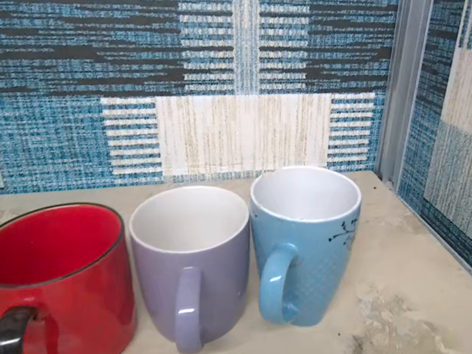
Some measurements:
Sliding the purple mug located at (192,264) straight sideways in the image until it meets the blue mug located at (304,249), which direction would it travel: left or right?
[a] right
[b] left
[a] right
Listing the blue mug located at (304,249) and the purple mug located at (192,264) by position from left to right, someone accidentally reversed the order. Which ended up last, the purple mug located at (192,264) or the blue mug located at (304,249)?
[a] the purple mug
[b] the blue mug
[a] the purple mug
